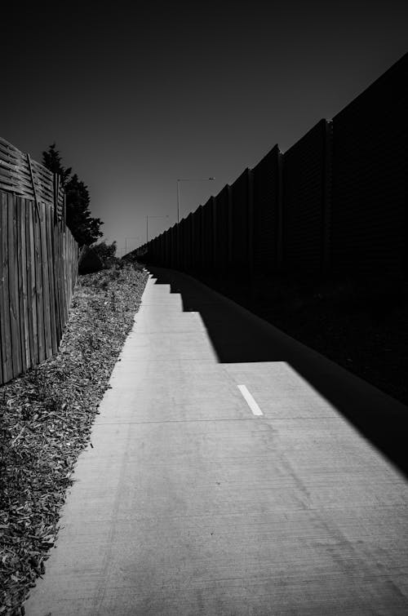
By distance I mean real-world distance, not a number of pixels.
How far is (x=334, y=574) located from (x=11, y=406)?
4099 mm

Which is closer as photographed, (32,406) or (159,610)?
(159,610)

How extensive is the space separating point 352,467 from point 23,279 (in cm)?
515

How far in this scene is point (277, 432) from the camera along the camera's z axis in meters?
5.42

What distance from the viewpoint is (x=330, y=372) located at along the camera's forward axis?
7.89 metres

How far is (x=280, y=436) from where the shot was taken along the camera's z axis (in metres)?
5.27

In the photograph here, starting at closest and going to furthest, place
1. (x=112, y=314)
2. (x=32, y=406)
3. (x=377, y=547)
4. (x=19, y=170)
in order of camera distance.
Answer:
(x=377, y=547)
(x=32, y=406)
(x=19, y=170)
(x=112, y=314)

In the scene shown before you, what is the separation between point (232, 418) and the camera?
5.86 meters

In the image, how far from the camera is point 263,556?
127 inches

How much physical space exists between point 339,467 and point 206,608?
221 cm

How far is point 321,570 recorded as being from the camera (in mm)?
3078

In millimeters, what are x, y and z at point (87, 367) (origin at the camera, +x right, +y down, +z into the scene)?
(-2005, 1027, 7816)

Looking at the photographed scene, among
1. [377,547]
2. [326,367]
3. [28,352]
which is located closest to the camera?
[377,547]

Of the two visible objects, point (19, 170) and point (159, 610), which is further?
point (19, 170)

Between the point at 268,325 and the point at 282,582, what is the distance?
371 inches

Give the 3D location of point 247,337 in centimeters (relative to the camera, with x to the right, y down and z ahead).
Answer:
(105, 71, 1091)

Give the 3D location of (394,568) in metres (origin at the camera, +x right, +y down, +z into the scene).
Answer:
(1.30, 1.77, 3.09)

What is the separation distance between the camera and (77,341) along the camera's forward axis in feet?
29.8

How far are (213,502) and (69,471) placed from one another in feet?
4.94

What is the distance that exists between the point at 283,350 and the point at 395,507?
18.9 feet

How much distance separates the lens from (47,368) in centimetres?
705

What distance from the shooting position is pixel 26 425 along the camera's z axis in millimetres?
5184

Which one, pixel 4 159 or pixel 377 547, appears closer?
pixel 377 547
